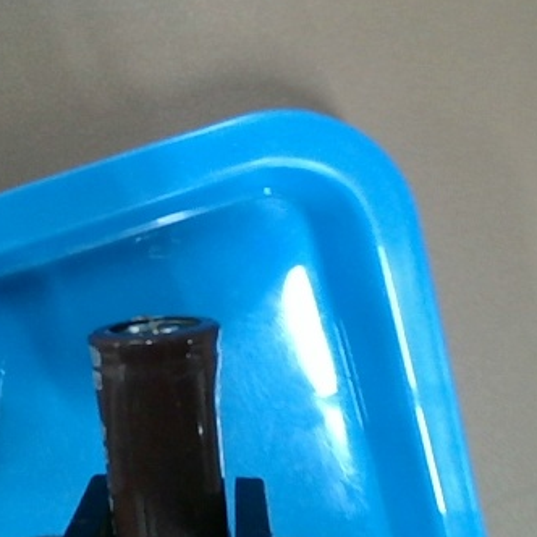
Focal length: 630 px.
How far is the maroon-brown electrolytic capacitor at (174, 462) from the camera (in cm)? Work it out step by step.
True size ≈ 2.4 cm
Edges: (109, 467), (221, 459)
Apparent size = √((221 - 109)² + (467 - 459)²) = 112 px
Depth = focal length · true size / apparent size = 630 · 2.4 / 112 = 13.5 cm
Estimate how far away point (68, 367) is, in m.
0.196
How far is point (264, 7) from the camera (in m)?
0.173
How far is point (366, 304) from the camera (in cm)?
18.3
